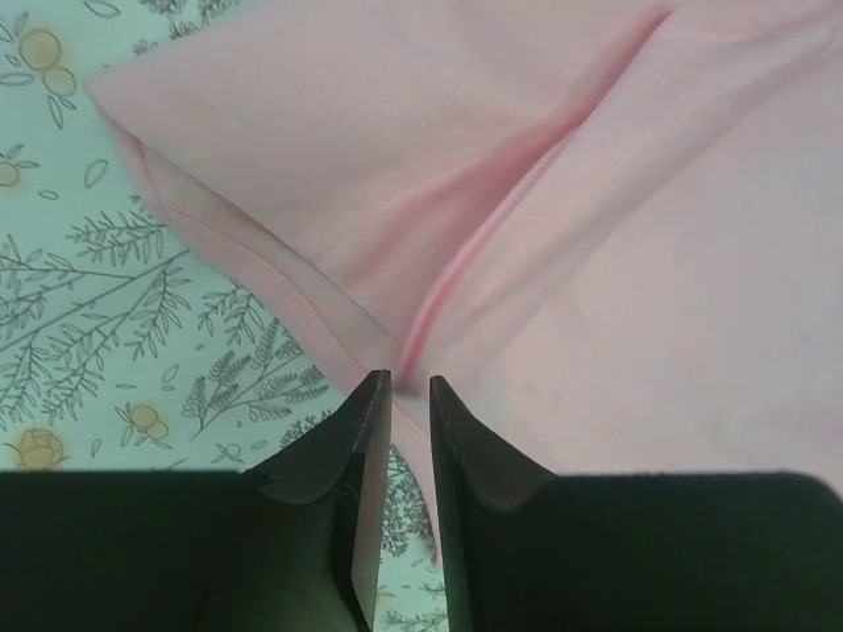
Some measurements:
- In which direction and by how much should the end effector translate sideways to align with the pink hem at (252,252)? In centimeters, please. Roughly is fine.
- left 6 cm
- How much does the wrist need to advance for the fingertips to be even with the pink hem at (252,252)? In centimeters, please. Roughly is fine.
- about 5 cm
